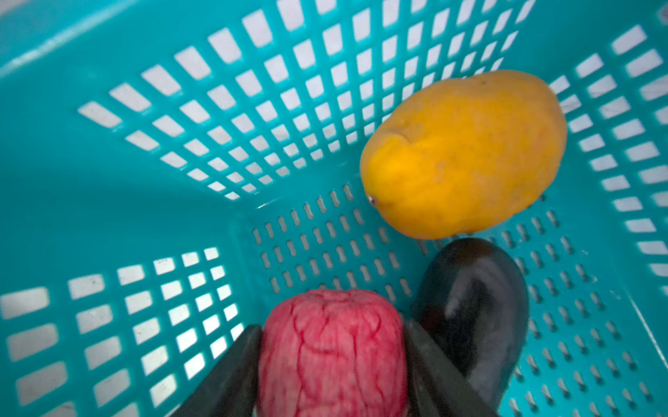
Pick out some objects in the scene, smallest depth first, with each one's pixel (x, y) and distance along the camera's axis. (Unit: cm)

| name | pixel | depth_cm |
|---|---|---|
| dark purple eggplant | [471, 299] | 9.8 |
| teal plastic basket | [173, 173] | 9.9 |

